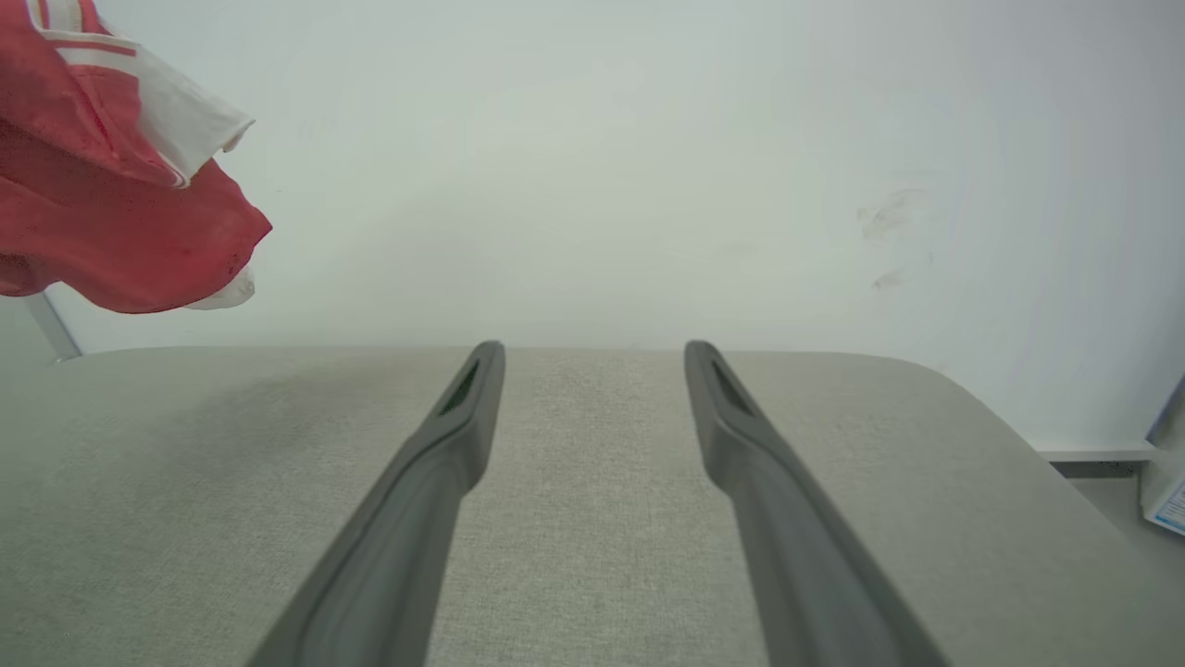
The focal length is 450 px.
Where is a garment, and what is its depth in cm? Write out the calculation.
Pixel: (112, 205)
Edges: (136, 42), (136, 313)
Apparent size = 313 - 42 = 271 px
Real size ≈ 15.1 cm
Depth = focal length * real size / apparent size = 450 * 15.1 / 271 = 25.1 cm
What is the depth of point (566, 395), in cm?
41.7
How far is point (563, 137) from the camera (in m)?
0.579
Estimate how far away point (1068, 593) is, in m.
0.243
